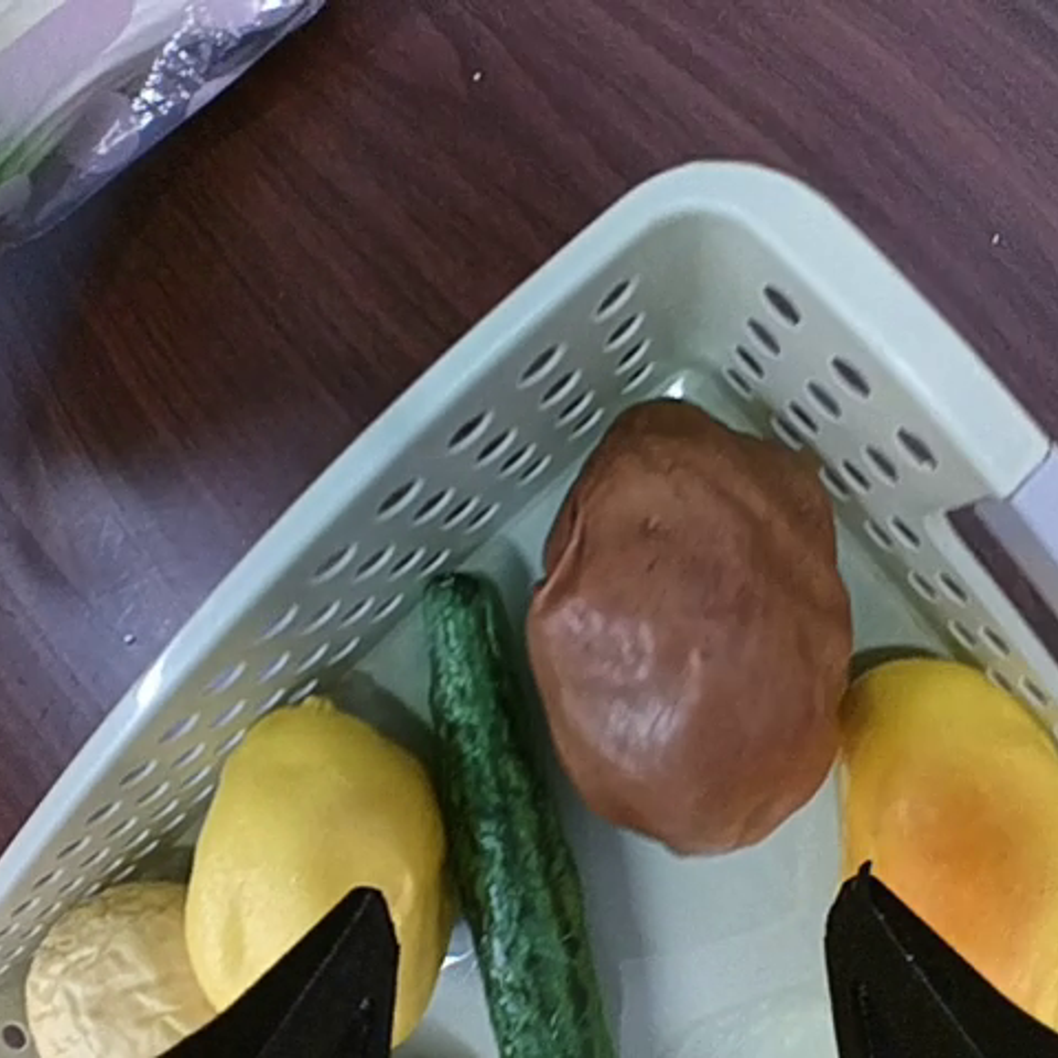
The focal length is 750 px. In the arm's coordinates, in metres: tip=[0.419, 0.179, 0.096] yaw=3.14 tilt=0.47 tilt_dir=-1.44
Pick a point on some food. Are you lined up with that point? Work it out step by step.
Food: pixel (691, 607)
Spot straight below the gripper: (621, 839)
Error right in the picture ≈ 0.013 m
Error up in the picture ≈ 0.043 m
Picture right, in the arm's axes = (cos(yaw), sin(yaw)) = (cos(3.14), sin(3.14)) = (-1.000, 0.002)
Picture up, in the arm's axes = (-sin(yaw), cos(yaw)) = (-0.002, -1.000)
Move = error right * picture right + error up * picture up = 0.013 * (-1.000, 0.002) + 0.043 * (-0.002, -1.000) = (-0.013, -0.043) m
Target = tip + move = (0.419, 0.179) + (-0.013, -0.043) = (0.406, 0.136) m
Distance to move = sqrt((-0.013)^2 + (-0.043)^2) = 0.045 m
Lined up (within 0.02 m)? 0.045 >= 0.02, so no
